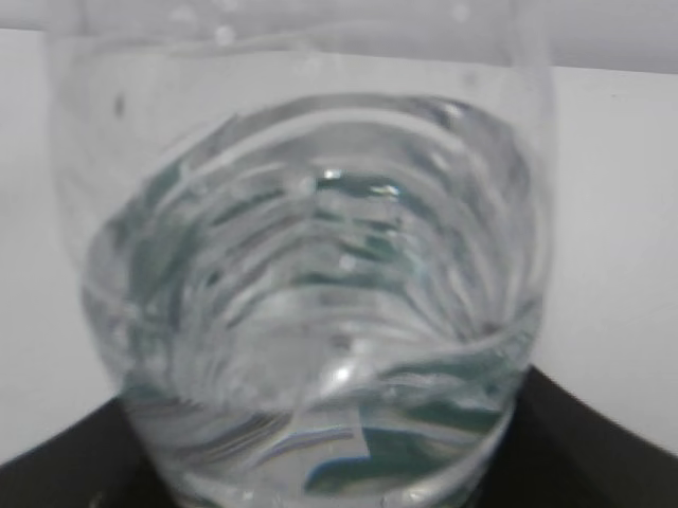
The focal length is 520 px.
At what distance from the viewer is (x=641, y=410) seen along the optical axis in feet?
0.513

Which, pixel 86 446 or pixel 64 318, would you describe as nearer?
pixel 86 446

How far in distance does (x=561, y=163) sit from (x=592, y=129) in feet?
0.128

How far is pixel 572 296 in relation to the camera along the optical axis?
192 mm

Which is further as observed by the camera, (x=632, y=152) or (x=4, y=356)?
(x=632, y=152)

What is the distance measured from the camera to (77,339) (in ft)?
0.653

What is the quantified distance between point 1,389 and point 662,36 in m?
0.390

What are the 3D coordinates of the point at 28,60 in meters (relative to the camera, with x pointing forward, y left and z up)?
(0.448, 0.268, 0.149)

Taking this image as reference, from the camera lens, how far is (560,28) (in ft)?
1.127

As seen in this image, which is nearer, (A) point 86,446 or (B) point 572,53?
(A) point 86,446

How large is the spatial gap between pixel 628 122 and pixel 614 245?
105mm

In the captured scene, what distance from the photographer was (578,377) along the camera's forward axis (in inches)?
6.56

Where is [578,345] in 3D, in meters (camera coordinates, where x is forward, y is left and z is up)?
(0.176, -0.080, -0.037)

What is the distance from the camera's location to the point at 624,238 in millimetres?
213

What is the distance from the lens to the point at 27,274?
231mm

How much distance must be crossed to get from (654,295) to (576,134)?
11.6cm

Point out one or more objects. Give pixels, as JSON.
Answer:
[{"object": "water", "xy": [319, 295]}]

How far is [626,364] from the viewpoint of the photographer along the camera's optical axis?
0.554 ft
